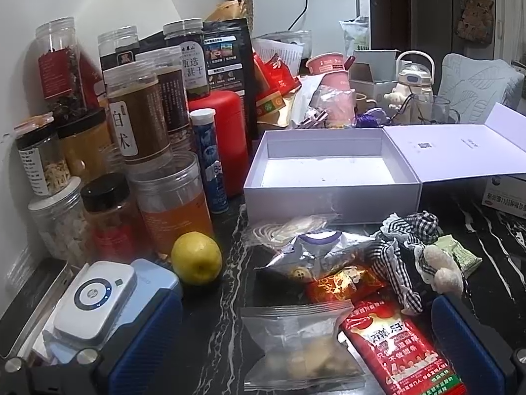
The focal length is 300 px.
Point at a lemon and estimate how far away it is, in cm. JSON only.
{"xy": [196, 260], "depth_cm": 28.0}
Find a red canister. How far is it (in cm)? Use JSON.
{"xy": [229, 115], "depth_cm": 40.7}
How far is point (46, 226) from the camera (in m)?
0.26
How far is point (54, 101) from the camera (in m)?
0.27
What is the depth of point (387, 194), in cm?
36.7
